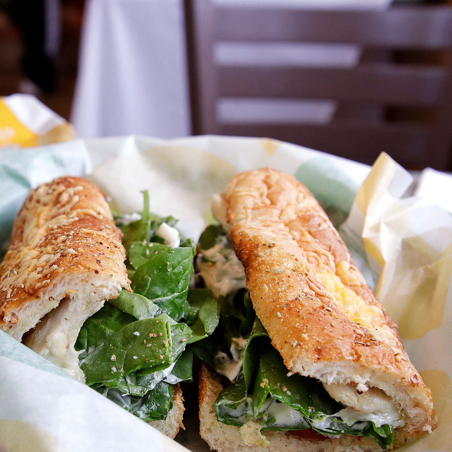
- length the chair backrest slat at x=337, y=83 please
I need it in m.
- roughly 0.34 m
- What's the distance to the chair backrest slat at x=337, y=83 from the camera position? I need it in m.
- roughly 1.25 m
